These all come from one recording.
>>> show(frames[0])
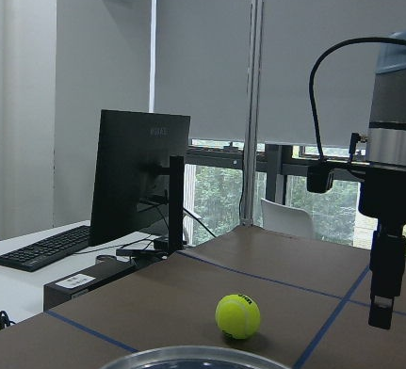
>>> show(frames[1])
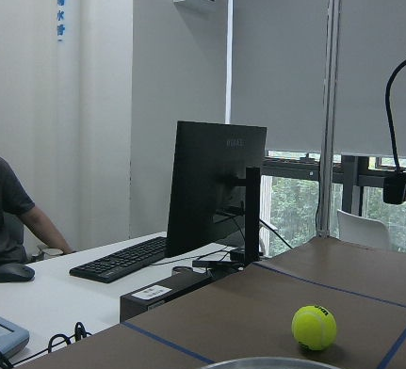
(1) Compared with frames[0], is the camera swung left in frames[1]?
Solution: Yes
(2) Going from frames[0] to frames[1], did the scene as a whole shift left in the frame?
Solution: No
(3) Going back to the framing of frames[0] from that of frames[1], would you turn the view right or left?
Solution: Right
